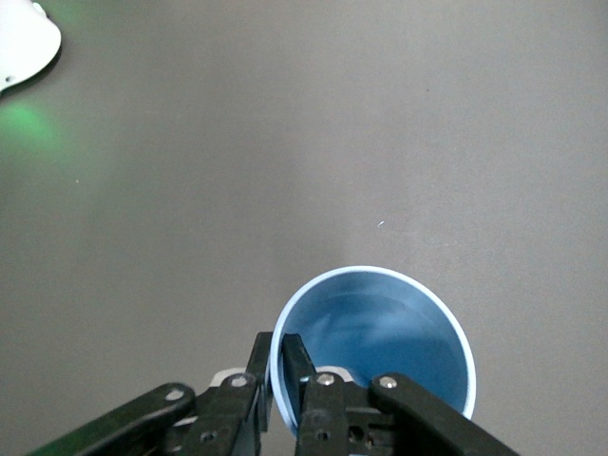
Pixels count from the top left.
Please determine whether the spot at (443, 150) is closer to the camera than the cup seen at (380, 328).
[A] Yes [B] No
[B] No
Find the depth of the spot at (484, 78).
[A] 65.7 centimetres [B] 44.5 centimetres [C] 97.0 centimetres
[B] 44.5 centimetres
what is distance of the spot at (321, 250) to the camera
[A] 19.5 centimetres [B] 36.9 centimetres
[B] 36.9 centimetres
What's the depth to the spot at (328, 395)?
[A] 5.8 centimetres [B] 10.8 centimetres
[B] 10.8 centimetres
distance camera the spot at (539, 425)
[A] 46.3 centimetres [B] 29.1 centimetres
[B] 29.1 centimetres
